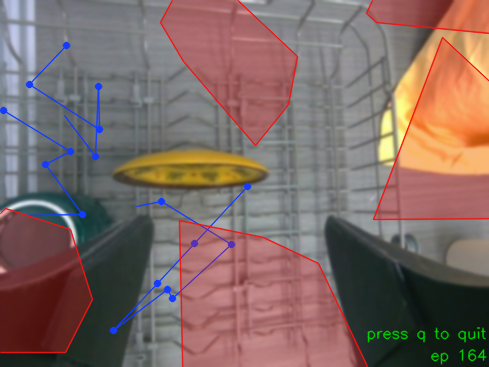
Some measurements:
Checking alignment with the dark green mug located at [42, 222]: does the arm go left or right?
Left.
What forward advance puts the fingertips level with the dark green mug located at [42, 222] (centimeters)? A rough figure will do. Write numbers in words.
Six centimetres.
